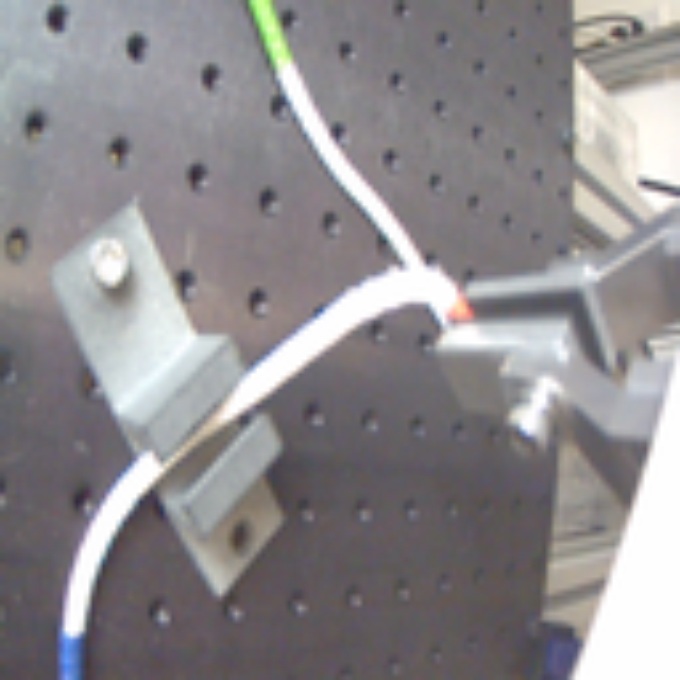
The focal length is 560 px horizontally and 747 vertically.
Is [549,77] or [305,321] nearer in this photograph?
[305,321]

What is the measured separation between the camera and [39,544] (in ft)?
0.42

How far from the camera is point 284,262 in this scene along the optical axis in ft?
0.58

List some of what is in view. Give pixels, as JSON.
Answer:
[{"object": "cable", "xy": [321, 332]}]

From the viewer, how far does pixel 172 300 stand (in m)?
0.15

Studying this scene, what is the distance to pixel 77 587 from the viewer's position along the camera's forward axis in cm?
13.1

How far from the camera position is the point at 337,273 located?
0.617 ft

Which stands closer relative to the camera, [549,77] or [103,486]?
[103,486]

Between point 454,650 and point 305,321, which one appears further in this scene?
point 454,650

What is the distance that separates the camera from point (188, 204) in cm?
15.6

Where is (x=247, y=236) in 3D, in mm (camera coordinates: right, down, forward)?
(-30, -25, 167)

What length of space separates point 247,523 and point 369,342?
0.211 ft

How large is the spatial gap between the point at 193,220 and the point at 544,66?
0.670 feet

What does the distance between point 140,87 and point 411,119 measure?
106 mm

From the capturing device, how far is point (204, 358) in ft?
0.43

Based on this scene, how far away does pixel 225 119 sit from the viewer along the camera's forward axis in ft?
0.53

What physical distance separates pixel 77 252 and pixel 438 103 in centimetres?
15.0

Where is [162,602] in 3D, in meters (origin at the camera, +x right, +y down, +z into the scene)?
(-0.054, 0.058, 0.154)
